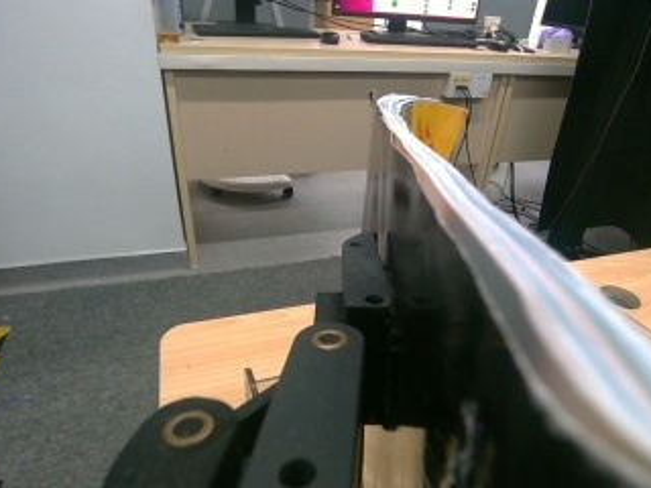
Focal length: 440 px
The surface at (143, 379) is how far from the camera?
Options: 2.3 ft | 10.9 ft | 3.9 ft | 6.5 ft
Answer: 3.9 ft
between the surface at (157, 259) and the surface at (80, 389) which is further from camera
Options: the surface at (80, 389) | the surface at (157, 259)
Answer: the surface at (157, 259)
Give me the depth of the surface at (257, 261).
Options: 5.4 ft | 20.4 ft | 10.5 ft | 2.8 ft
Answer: 5.4 ft
